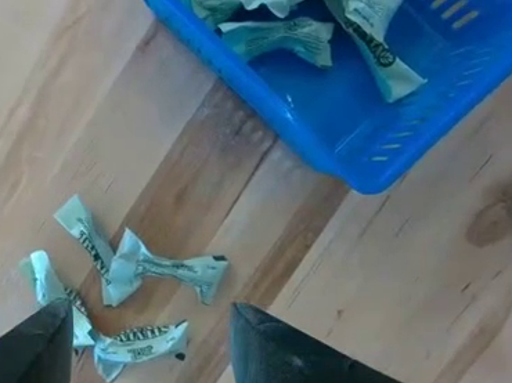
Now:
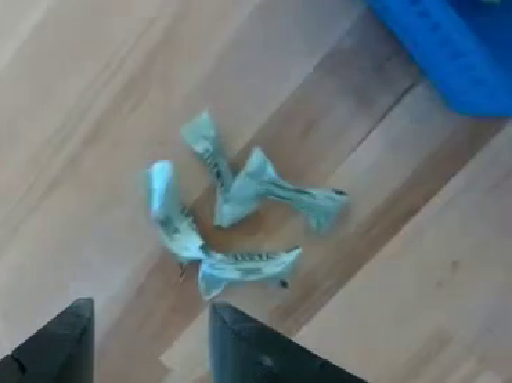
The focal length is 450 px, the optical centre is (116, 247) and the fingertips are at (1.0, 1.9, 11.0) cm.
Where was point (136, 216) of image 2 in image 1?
[23, 308]
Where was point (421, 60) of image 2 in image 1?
[270, 123]
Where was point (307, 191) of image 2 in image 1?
[185, 264]
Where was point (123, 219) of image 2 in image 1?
[10, 311]
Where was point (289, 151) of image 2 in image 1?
[166, 223]
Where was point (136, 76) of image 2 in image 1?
[6, 163]
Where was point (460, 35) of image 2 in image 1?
[284, 111]
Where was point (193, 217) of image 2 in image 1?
[80, 301]
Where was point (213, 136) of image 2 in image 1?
[88, 217]
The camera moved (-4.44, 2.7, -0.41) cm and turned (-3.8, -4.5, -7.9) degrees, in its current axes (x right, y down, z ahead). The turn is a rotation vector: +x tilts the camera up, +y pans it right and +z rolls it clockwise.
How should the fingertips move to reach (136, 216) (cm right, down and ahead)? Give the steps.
Same point in image 1: (23, 308)
Lens distortion: small
Without the rotation = (23, 308) rotated by (3.8, 4.5, 7.9) degrees = (54, 267)
Disparity in x = 54 - 136 = -82 px
Pixels from centre = 54 - 116 = -62 px
Depth = (focal length * move right - pixels from centre * move ahead) / disparity = (450 * (-4.44) - (-62) * (-0.41)) / (-82) = (-1998 - 25.42) / (-82) = -2023.42 / (-82) = 24.7 cm
Right of the camera = (x - centre x) * depth / focal length = (136 - 116) * 24.7 / 450 = 1.1 cm
Down from the camera = (y - centre y) * depth / focal length = (216 - 247) * 24.7 / 450 = -1.7 cm
From the fingertips = (right, down, depth) - fingertips = (1.1, -1.7, 24.7) - (1.0, 1.9, 11.0) = (0.1, -3.6, 13.7) cm
Between the fingers? no
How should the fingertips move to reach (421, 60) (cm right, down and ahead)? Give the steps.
Same point in image 1: (270, 123)
Lens distortion: small
Without the rotation = (270, 123) rotated by (3.8, 4.5, 7.9) degrees = (333, 112)
Disparity in x = 333 - 421 = -88 px
Pixels from centre = 333 - 116 = 217 px
Depth = (focal length * move right - pixels from centre * move ahead) / disparity = (450 * (-4.44) - 217 * (-0.41)) / (-88) = (-1998 - (-88.97)) / (-88) = -1909.03 / (-88) = 21.7 cm
Right of the camera ~ 14.9 cm
Down from the camera ~ -9.2 cm
From the fingertips = (right, down, depth) - fingertips = (14.9, -9.2, 21.7) - (1.0, 1.9, 11.0) = (13.9, -11.1, 10.7) cm
Between the fingers? no
